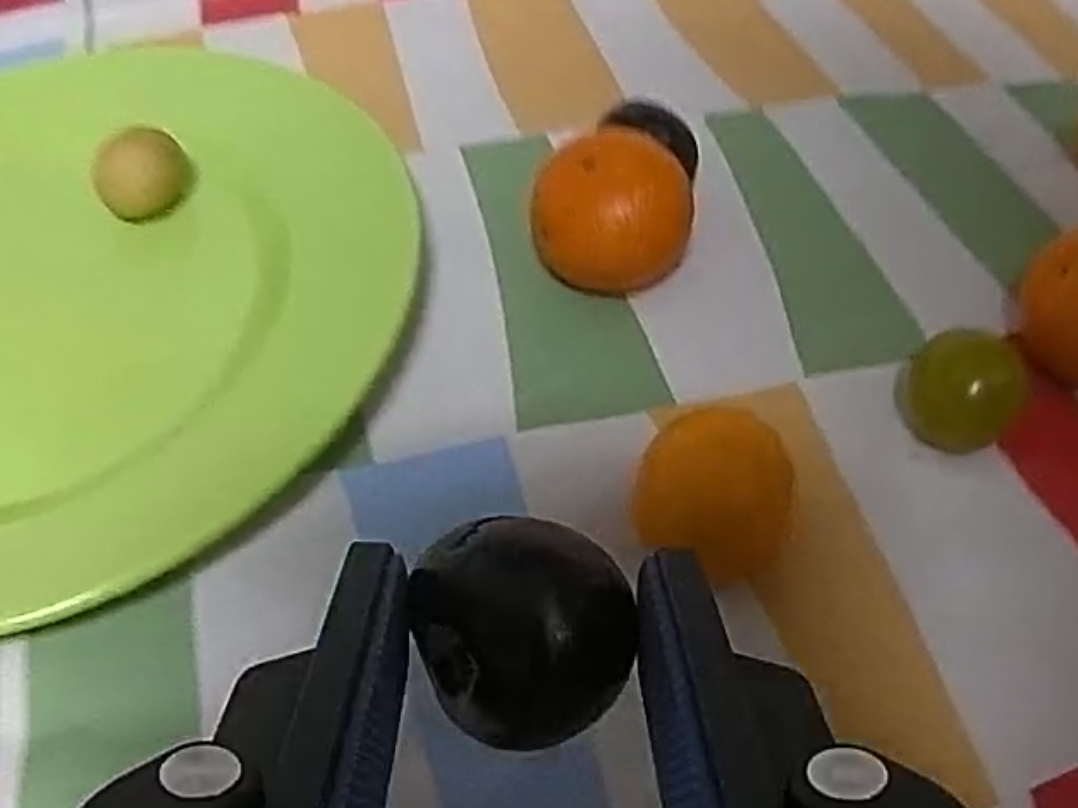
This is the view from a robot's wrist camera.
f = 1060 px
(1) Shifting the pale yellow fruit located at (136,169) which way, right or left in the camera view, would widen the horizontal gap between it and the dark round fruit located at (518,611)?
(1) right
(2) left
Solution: (2) left
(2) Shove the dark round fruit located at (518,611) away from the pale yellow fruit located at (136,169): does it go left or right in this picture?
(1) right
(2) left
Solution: (1) right
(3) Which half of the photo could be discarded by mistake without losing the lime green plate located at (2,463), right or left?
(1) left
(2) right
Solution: (2) right
